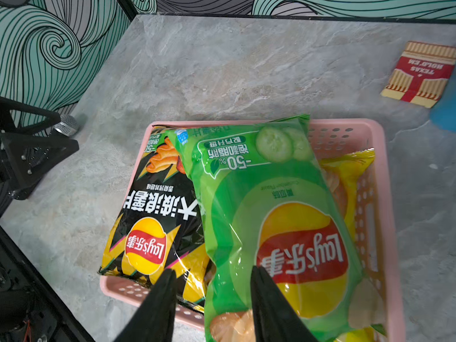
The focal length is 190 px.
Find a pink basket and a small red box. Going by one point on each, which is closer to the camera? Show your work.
Pink basket: at (376, 142), depth: about 22.4 cm
Small red box: at (420, 74), depth: about 29.4 cm
Depths: 22.4 < 29.4
Closer: pink basket
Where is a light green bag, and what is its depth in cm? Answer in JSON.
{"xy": [273, 207], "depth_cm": 14.9}
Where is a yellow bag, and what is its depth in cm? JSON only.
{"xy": [346, 177], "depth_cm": 22.2}
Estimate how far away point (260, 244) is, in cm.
14.1
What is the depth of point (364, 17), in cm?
39.4
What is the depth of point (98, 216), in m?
0.415
